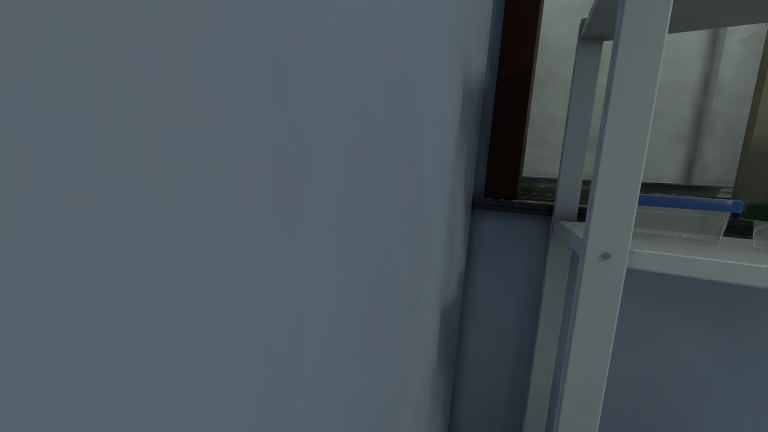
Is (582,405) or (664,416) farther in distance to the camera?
(664,416)

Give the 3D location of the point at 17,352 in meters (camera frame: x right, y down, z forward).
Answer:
(-0.085, 0.032, 0.065)

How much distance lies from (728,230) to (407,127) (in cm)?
71.2

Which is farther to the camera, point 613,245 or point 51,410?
point 613,245

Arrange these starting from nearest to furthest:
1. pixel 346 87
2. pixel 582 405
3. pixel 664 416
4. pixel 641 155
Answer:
pixel 346 87 → pixel 641 155 → pixel 582 405 → pixel 664 416

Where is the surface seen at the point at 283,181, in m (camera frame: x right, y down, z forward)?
(-0.048, -0.016, 0.134)

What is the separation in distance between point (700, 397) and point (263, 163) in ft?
3.22

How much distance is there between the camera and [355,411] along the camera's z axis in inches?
9.33

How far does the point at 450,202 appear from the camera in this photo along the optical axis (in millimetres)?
506

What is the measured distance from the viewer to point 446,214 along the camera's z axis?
48.6 cm

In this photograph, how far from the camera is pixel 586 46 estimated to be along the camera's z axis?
593mm

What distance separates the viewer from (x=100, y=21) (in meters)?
0.07

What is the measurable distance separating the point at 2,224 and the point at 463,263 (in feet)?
2.53

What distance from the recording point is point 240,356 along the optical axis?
0.402ft

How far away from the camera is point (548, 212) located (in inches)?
26.42

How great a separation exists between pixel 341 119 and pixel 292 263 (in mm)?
90

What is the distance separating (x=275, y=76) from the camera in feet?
0.40

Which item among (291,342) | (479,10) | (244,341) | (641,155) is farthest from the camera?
(479,10)

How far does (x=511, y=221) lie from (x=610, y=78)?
0.45 metres

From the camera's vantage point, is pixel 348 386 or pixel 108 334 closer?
pixel 108 334

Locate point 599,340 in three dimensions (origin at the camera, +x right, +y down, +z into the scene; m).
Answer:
(0.273, 0.158, 0.357)

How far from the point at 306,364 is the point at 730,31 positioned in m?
1.78

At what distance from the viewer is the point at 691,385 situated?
617 millimetres
